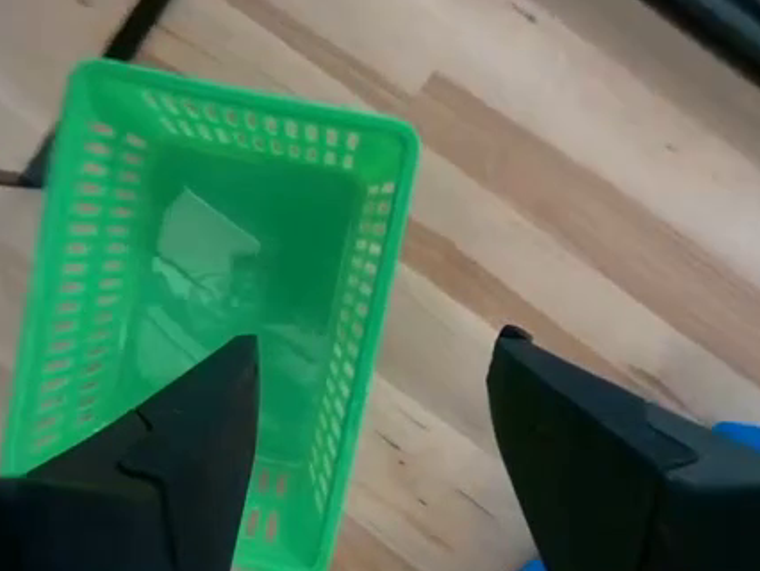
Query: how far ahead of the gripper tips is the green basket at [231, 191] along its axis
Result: Looks like 139 millimeters.
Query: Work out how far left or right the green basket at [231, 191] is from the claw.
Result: Roughly 51 millimeters to the left.
